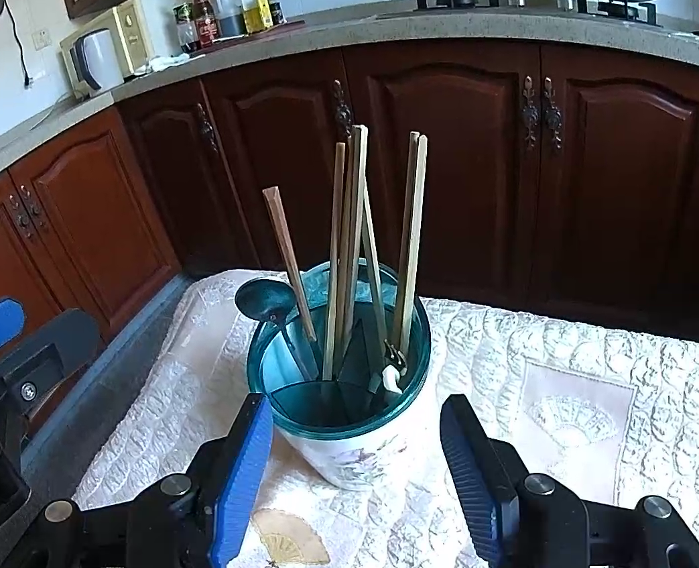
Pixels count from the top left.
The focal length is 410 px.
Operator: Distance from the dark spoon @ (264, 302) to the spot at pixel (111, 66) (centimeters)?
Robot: Approximately 137.1 centimetres
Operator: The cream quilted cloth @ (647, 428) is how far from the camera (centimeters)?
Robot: Approximately 26.1 centimetres
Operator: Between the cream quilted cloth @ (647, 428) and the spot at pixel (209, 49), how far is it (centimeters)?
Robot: Approximately 133.8 centimetres
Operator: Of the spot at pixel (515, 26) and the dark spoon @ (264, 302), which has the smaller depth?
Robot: The dark spoon @ (264, 302)
